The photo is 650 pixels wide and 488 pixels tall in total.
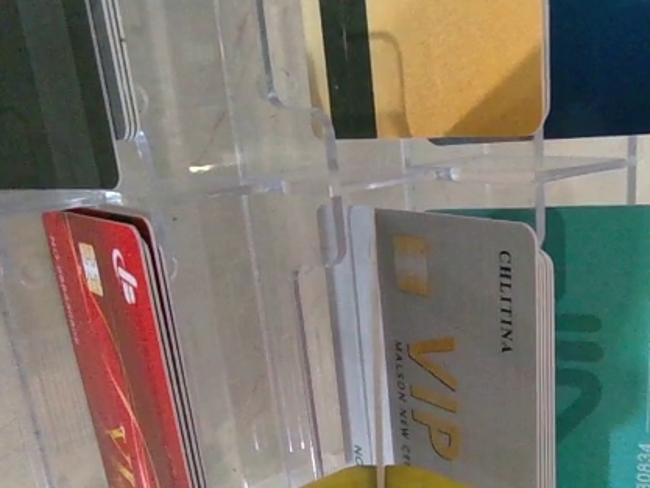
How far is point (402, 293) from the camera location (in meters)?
0.118

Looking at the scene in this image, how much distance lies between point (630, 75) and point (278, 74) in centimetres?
10.2

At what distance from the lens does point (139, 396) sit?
12.3 centimetres

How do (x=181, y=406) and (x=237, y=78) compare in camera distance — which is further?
(x=237, y=78)

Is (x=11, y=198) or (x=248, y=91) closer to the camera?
(x=11, y=198)

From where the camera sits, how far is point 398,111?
10.9cm

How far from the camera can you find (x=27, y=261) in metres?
0.151

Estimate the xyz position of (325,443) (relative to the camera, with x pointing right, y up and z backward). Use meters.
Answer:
(0.000, -0.066, -0.199)

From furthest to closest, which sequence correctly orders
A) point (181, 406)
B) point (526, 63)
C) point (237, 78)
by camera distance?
point (237, 78), point (181, 406), point (526, 63)

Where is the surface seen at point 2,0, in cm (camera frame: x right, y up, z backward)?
(-5.3, 4.0, -10.7)

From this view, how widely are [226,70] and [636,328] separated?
0.119 meters

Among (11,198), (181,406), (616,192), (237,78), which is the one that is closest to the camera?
(181,406)

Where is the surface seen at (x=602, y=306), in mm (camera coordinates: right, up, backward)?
(51, -11, -107)

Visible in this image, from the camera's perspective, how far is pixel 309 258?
0.187m

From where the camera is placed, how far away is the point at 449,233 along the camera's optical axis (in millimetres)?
107

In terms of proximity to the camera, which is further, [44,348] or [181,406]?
[44,348]

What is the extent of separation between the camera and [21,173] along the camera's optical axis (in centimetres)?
12.1

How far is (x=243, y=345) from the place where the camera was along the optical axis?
18.1 centimetres

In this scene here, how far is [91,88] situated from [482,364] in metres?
0.081

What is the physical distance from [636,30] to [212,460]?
6.12 inches

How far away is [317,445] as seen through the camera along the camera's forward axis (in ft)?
0.649

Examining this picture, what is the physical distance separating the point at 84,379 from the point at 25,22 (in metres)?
0.084

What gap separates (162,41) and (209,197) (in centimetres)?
4.1
